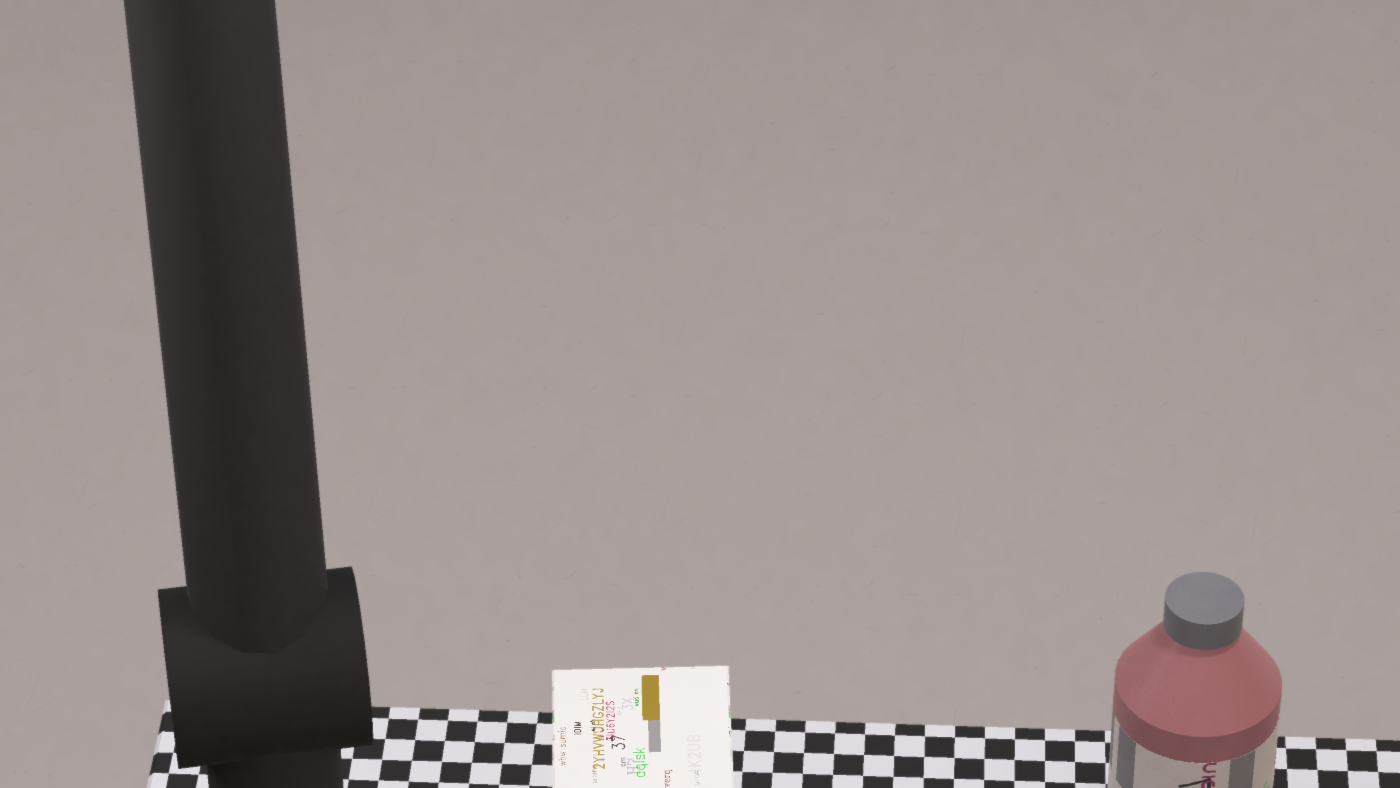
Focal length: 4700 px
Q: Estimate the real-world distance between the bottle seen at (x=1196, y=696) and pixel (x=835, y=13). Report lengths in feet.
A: About 5.8 ft.
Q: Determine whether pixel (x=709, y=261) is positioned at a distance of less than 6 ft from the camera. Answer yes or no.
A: No.
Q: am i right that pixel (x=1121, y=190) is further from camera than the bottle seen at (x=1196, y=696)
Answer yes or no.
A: Yes.
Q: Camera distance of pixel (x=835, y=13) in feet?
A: About 11.5 ft.
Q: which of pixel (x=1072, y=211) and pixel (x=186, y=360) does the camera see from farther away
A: Pixel (x=1072, y=211).
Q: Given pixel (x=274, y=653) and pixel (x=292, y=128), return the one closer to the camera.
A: Pixel (x=274, y=653).
